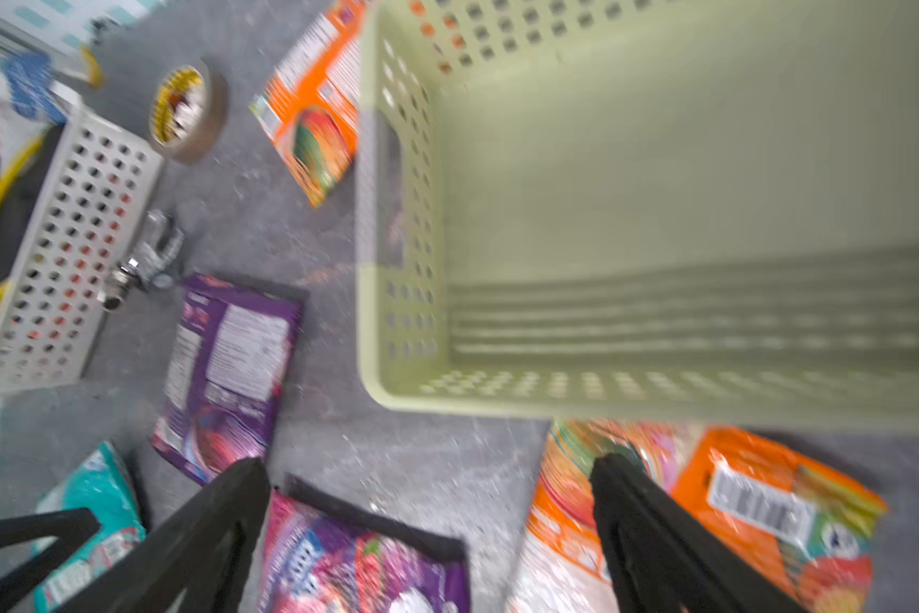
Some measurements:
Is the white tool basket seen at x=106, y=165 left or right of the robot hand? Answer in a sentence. To center on the white tool basket seen at x=106, y=165, the arm must translate left.
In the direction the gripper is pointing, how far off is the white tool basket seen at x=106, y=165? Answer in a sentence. Looking down the gripper's axis, the fingertips are behind the white tool basket seen at x=106, y=165 by 30.2cm.
